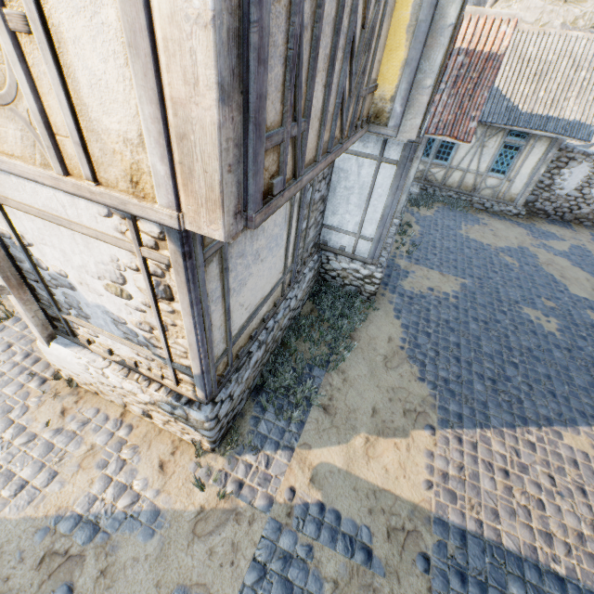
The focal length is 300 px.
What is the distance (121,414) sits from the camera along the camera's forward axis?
5059mm

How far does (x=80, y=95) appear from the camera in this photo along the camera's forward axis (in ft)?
6.09

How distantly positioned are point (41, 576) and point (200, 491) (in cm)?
188

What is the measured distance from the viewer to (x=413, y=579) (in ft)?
12.8

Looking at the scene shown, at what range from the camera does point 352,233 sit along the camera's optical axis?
287 inches

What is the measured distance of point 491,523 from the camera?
4.49m

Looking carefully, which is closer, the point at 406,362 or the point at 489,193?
the point at 406,362

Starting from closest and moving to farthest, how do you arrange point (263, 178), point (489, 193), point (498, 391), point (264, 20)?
1. point (264, 20)
2. point (263, 178)
3. point (498, 391)
4. point (489, 193)

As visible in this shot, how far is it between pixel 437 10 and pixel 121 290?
228 inches

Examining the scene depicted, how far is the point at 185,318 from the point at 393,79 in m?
4.95

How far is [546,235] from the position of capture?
12727 mm

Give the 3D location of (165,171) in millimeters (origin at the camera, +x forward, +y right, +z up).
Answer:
(1900, -840, 805)

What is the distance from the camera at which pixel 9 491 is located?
162 inches

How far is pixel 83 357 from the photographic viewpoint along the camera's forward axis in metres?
4.66

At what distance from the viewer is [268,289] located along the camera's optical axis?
516 centimetres

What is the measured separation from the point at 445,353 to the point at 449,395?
3.85 feet

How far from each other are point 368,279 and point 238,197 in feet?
19.8

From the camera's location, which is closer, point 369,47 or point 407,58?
point 369,47

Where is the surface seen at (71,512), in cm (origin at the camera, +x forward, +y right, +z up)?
(401, -305, -291)

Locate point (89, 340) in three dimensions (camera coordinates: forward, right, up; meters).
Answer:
(4.64, -3.24, -0.67)

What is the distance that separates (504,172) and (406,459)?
45.0 feet

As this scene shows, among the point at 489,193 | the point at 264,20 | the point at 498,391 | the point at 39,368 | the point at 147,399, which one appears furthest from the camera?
the point at 489,193

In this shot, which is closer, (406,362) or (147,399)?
(147,399)
